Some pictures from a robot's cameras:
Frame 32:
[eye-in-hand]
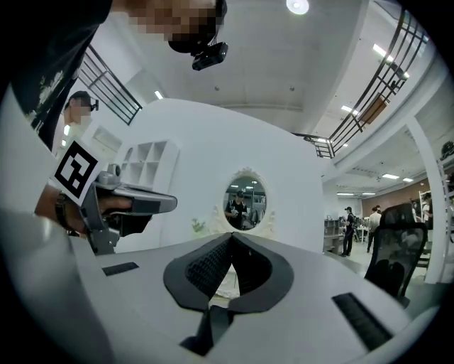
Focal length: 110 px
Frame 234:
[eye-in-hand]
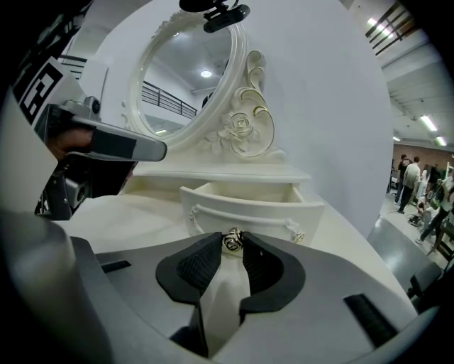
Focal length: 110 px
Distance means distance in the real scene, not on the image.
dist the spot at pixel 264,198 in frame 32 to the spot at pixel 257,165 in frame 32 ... 0.37 metres
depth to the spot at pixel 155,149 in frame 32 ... 1.32 metres
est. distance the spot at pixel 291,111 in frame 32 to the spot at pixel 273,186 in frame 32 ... 5.15 metres
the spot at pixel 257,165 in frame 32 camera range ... 1.16 metres
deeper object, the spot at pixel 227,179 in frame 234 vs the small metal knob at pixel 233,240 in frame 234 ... the spot at pixel 227,179 in frame 234
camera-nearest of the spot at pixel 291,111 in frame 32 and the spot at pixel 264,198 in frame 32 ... the spot at pixel 264,198 in frame 32
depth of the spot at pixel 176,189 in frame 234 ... 0.32 metres
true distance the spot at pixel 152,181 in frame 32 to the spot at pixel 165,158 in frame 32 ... 0.37 metres
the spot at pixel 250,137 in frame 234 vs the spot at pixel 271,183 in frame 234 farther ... the spot at pixel 250,137 in frame 234
